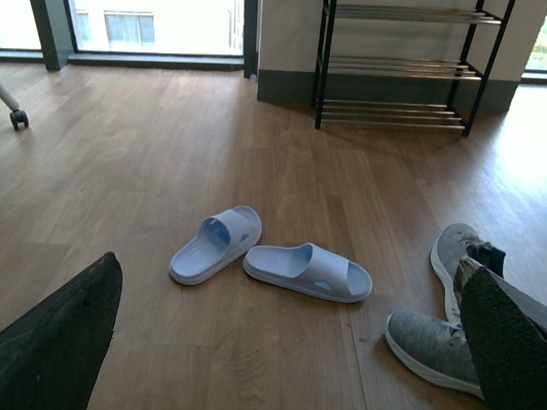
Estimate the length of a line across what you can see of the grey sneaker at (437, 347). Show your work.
Physical size ≈ 9.0 cm
Edges: (428, 380), (445, 322)
Size in pixels = √((445 − 428)² + (380 − 322)²) = 60 px
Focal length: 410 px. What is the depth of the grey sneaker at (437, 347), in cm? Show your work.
Distance = focal length × physical size ÷ size in pixels = 410 × 9.0 ÷ 60 = 61.5 cm
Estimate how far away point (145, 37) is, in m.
2.095
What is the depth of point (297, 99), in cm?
147.7
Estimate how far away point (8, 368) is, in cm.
6.3
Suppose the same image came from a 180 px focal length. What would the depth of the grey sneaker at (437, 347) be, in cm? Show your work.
Distance = focal length × physical size ÷ size in pixels = 180 × 9.0 ÷ 60 = 27.0 cm
